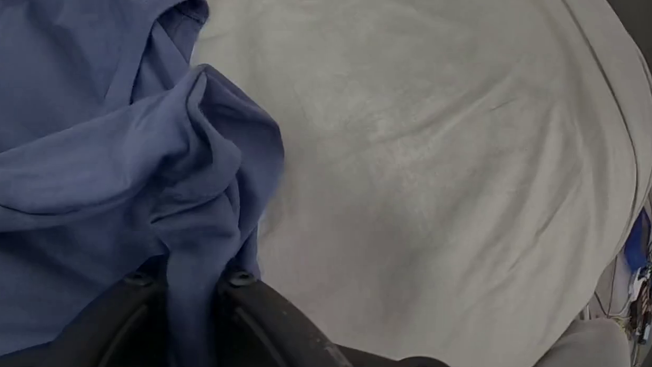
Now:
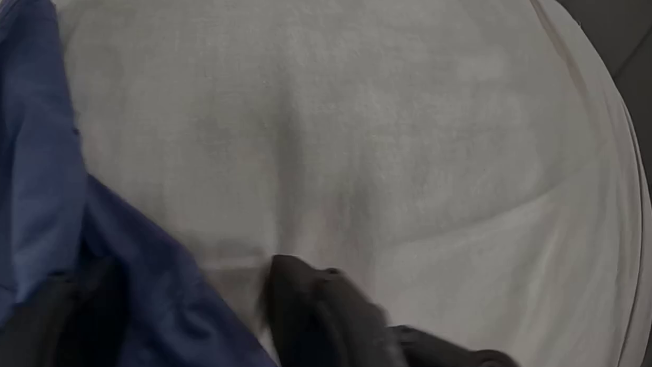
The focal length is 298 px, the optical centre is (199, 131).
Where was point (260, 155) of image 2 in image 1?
out of view
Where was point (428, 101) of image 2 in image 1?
out of view
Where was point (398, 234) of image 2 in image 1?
out of view
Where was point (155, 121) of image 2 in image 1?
out of view
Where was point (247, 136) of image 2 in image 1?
out of view
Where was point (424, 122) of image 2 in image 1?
out of view
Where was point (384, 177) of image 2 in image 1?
out of view
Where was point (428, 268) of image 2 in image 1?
out of view
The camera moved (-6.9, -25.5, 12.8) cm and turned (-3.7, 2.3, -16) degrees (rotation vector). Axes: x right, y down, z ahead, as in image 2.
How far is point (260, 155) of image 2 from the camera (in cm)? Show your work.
Match in image 1: out of view, so can't triangulate
Estimated depth ≈ 12.6 cm
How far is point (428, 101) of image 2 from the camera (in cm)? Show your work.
Match in image 1: out of view, so can't triangulate
Estimated depth ≈ 13.8 cm
